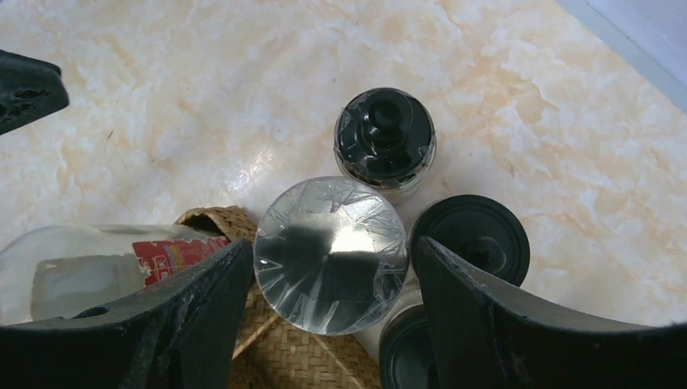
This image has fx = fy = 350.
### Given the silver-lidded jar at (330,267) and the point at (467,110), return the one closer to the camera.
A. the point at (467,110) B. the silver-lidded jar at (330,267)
B

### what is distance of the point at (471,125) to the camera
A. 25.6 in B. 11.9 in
B

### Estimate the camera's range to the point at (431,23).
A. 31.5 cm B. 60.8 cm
A

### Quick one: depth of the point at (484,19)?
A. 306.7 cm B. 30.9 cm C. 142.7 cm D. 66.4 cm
B

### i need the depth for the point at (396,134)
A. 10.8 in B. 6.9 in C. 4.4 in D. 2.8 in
B

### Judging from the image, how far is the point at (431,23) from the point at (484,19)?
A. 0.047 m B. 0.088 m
A

